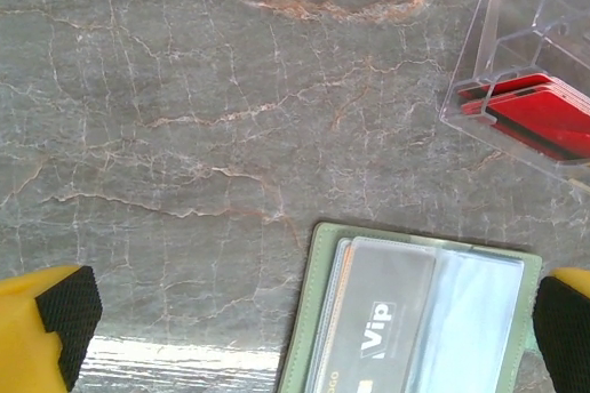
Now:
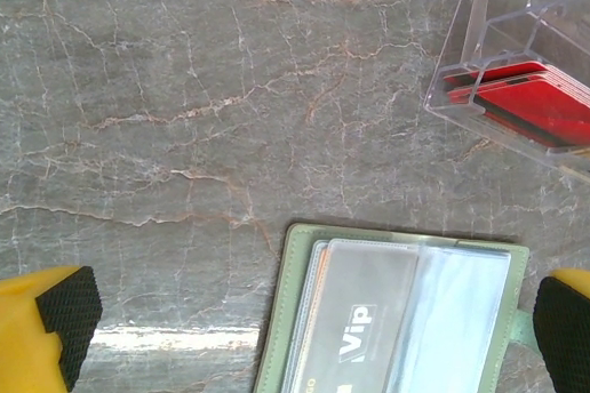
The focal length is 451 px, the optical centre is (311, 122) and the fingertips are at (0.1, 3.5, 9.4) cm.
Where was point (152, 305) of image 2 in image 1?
[191, 292]
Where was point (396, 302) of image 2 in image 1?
[414, 301]
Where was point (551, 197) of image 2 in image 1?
[562, 209]
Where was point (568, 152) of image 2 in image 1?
[577, 165]
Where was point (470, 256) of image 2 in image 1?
[485, 261]
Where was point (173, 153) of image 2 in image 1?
[214, 152]
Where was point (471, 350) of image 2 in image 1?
[487, 354]
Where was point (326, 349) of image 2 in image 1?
[348, 344]
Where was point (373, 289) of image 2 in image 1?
[393, 287]
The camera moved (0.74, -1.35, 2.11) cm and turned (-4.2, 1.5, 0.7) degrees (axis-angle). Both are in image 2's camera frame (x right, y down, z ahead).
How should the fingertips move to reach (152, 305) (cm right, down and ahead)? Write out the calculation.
Same point in image 1: (191, 292)
Lens distortion: small
Corrected for the turn = (191, 292) rotated by (4.2, -1.5, -0.7) degrees = (183, 258)
Shift in y = 258 − 305 = -47 px
Pixels from centre = 258 − 122 = 136 px
Depth = (focal length × move down − pixels from centre × move ahead) / shift = (451 × (-1.35) − 136 × 2.11) / (-47) = (-608.85 − 286.96) / (-47) = -895.81 / (-47) = 19.1 cm
Right of the camera = (x − centre x) × depth / focal length = (152 − 311) × 19.1 / 451 = -6.7 cm
Down from the camera = (y − centre y) × depth / focal length = (305 − 122) × 19.1 / 451 = 7.8 cm
From the fingertips = (right, down, depth) − fingertips = (-6.7, 7.8, 19.1) − (0.1, 3.5, 9.4) = (-6.8, 4.3, 9.7) cm
Between the fingers? no
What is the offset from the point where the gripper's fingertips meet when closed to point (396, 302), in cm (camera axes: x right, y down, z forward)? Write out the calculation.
Same point in image 1: (414, 301)
Lens distortion: small
Corrected for the turn = (414, 301) rotated by (4.2, -1.5, -0.7) degrees = (401, 262)
Shift in y = 262 − 302 = -40 px
Pixels from centre = 262 − 122 = 140 px
Depth = (focal length × move down − pixels from centre × move ahead) / shift = (451 × (-1.35) − 140 × 2.11) / (-40) = (-608.85 − 295.4) / (-40) = -904.25 / (-40) = 22.6 cm
Right of the camera = (x − centre x) × depth / focal length = (396 − 311) × 22.6 / 451 = 4.3 cm
Down from the camera = (y − centre y) × depth / focal length = (302 − 122) × 22.6 / 451 = 9.0 cm
From the fingertips = (right, down, depth) − fingertips = (4.3, 9.0, 22.6) − (0.1, 3.5, 9.4) = (4.2, 5.5, 13.2) cm
Between the fingers? no
